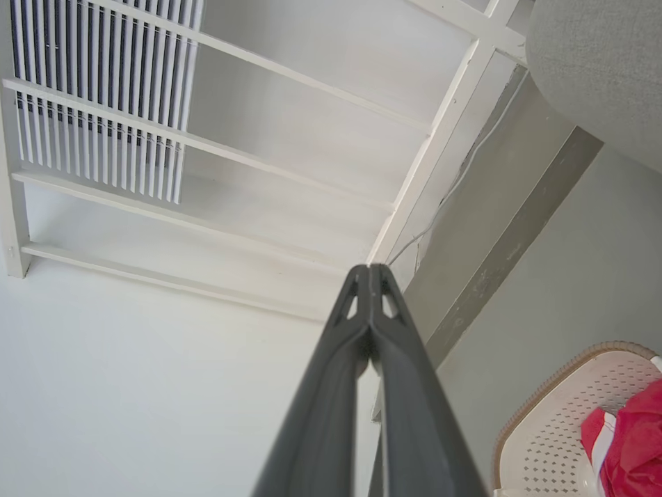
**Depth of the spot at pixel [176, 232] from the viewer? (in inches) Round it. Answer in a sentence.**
The distance between the lens and the spot at pixel [176, 232] is 37 in.

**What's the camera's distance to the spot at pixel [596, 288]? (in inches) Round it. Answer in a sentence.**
The z-distance from the camera to the spot at pixel [596, 288] is 19 in.

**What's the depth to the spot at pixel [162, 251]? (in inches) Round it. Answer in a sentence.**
The range from the camera to the spot at pixel [162, 251] is 36 in.

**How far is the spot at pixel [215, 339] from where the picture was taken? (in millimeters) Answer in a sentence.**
Seen from the camera, the spot at pixel [215, 339] lies at a depth of 912 mm.

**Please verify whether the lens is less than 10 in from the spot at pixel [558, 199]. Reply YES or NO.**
NO

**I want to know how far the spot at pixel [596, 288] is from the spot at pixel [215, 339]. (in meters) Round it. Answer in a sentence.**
The distance from the spot at pixel [596, 288] to the spot at pixel [215, 339] is 0.84 m.

